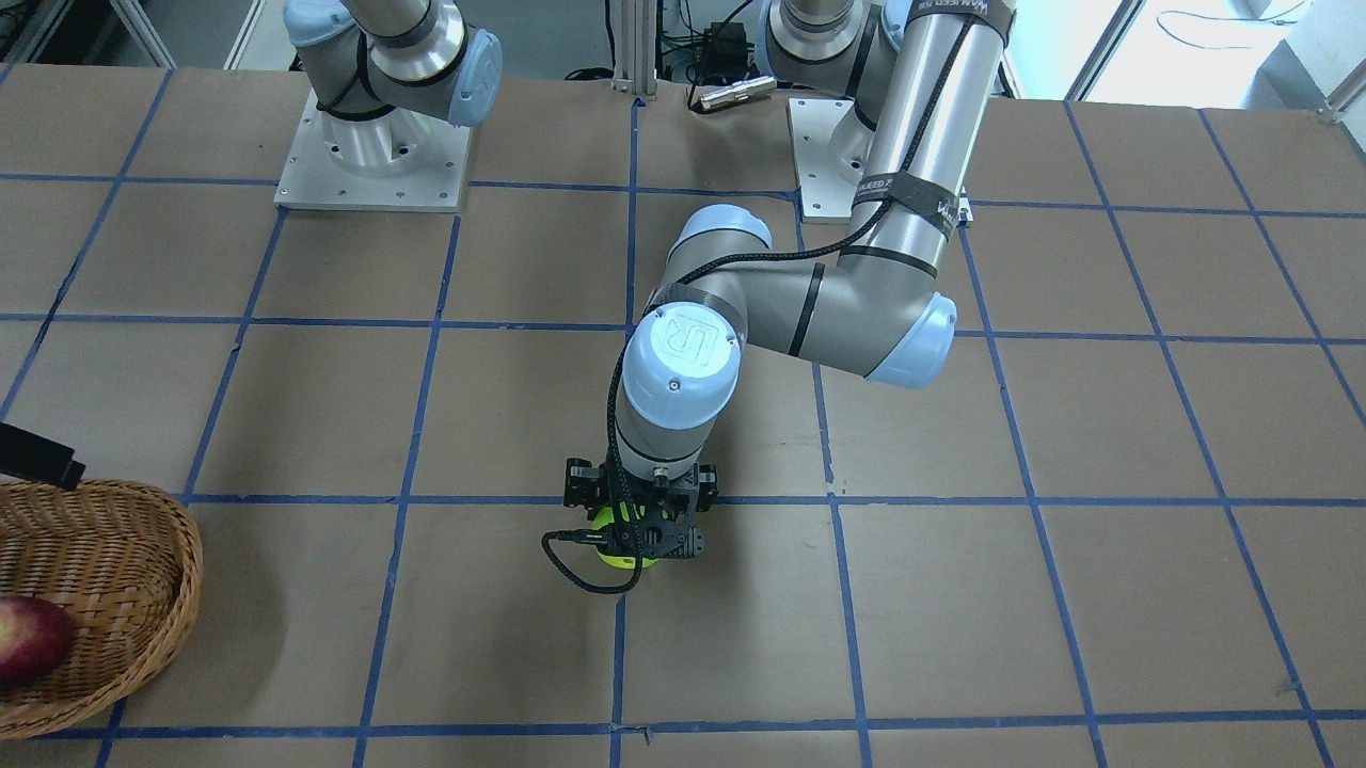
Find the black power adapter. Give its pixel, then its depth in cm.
(723, 47), 223.8 cm
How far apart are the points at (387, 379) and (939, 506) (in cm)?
68.1
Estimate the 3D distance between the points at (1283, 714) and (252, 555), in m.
1.099
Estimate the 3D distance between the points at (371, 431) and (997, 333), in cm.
80.5
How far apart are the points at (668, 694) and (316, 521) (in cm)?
43.1
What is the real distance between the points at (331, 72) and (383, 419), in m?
0.439
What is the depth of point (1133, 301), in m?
1.036
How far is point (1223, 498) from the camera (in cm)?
88.8
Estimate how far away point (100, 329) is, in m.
0.939
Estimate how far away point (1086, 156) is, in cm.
117.0
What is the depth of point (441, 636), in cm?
77.0
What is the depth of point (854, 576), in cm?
82.1
